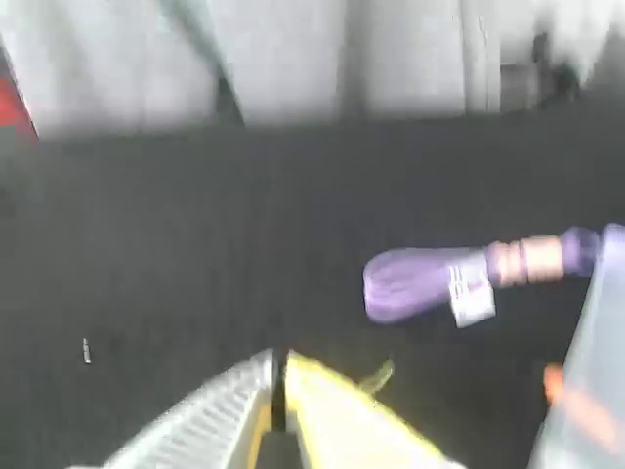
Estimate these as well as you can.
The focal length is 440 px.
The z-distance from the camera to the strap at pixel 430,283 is 26.9 centimetres.
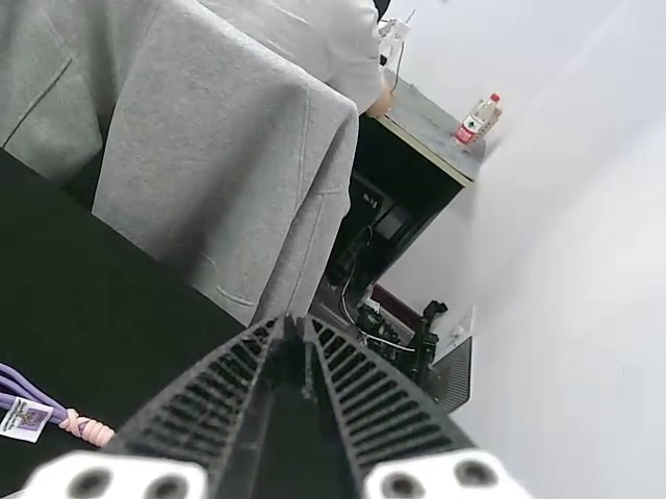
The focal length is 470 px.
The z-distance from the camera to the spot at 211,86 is 60.5 centimetres.
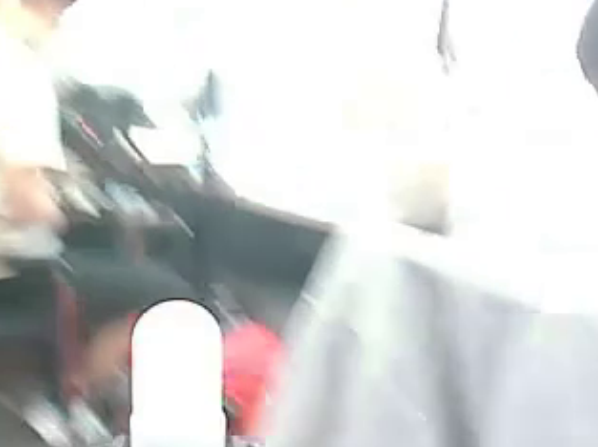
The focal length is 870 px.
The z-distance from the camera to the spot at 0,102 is 166.4 centimetres.
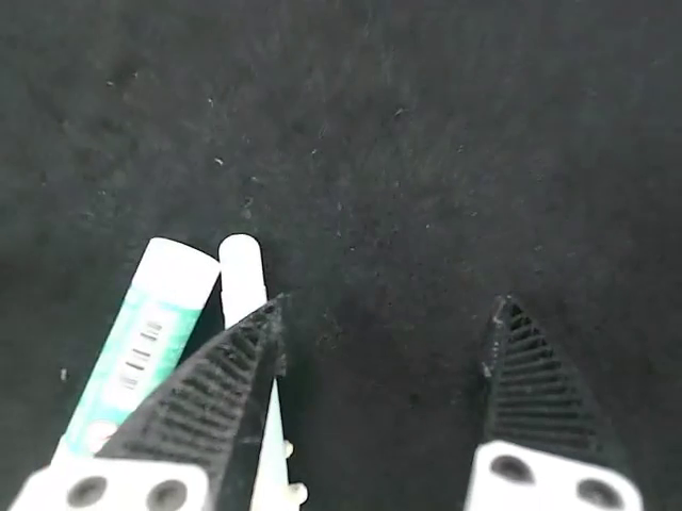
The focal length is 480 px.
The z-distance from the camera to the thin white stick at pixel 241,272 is 14.1 centimetres.
